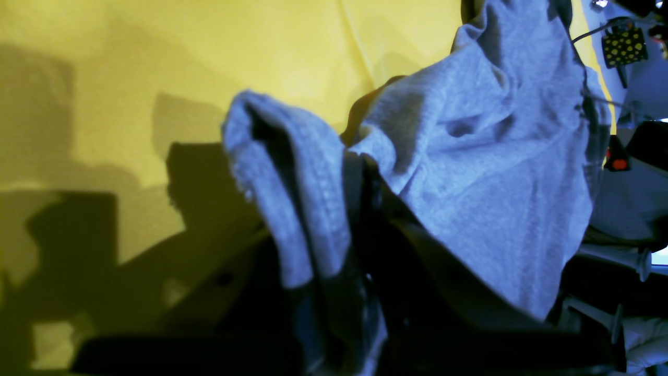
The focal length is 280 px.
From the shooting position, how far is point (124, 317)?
0.103 metres

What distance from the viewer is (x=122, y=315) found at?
0.337ft

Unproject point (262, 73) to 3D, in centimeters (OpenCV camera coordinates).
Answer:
(-3.6, -5.5, 13.3)

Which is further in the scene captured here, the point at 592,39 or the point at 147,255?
the point at 592,39

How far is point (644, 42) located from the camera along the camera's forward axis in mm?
703

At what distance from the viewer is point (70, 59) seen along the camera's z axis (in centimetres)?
9.5

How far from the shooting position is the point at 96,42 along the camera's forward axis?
99mm

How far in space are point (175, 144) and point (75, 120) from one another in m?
0.031

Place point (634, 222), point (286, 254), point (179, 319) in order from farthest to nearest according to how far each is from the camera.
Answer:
point (634, 222)
point (286, 254)
point (179, 319)

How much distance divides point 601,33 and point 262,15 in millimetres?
1014

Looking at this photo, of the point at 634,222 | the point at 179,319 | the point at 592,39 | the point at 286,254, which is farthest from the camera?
the point at 634,222

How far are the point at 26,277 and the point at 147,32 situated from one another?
0.309 feet

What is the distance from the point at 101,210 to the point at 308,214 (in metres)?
0.076

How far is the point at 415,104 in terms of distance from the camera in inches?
6.19

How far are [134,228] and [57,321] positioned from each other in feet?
0.120

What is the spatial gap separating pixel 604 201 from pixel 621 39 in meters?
0.823

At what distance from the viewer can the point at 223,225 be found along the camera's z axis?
122 mm

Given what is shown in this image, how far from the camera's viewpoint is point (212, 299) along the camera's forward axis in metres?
0.061

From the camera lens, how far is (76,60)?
96 millimetres

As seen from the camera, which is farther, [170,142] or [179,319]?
[170,142]

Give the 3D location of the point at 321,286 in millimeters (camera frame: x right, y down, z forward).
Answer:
(-6, 31, 93)

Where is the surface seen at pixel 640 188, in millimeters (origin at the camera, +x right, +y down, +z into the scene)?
(1236, -11, 1144)

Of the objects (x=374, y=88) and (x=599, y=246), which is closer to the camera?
(x=374, y=88)
